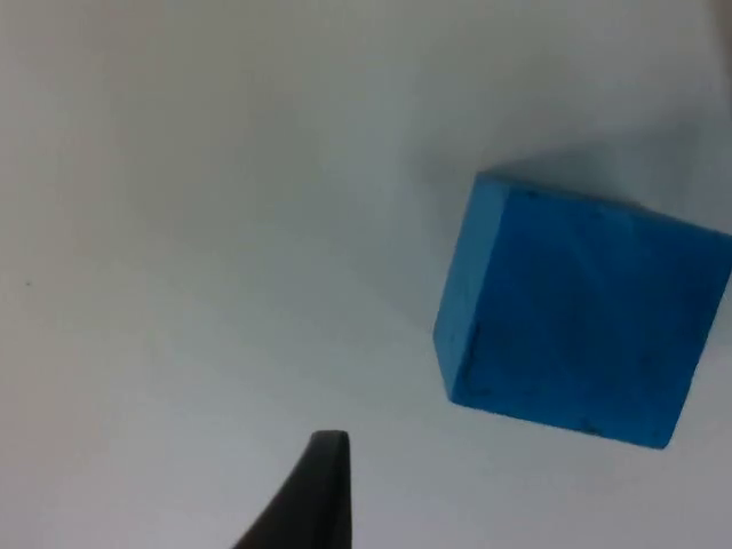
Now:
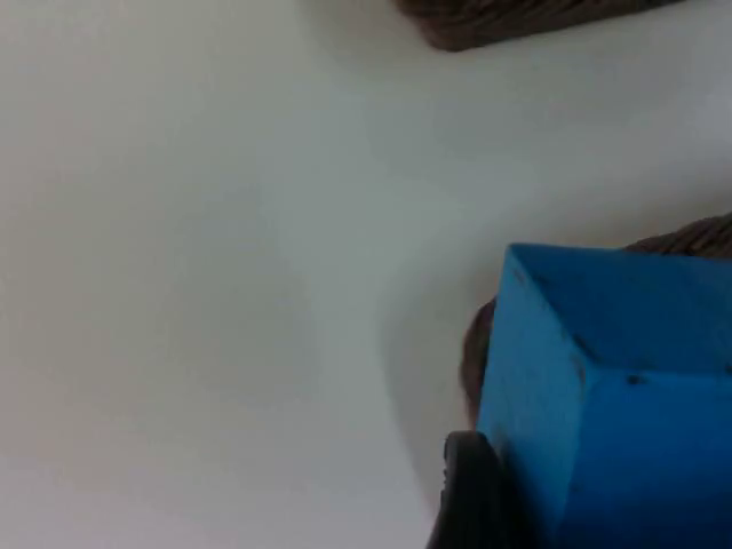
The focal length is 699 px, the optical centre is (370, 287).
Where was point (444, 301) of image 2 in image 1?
out of view
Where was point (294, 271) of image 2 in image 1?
out of view
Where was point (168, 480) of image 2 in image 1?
[315, 59]
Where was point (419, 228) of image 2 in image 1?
out of view
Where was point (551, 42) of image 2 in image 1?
out of view
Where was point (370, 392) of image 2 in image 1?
out of view
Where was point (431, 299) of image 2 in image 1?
out of view
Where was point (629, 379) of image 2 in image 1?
on the gripper
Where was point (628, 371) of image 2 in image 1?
on the gripper
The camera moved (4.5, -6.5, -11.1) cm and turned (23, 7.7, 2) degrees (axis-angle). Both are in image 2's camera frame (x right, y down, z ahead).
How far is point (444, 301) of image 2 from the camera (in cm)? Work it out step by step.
Match in image 1: out of view, so can't triangulate
Depth by eye ≈ 33.1 cm
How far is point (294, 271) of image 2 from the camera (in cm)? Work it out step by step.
Match in image 1: out of view, so can't triangulate
Depth by eye ≈ 32.5 cm
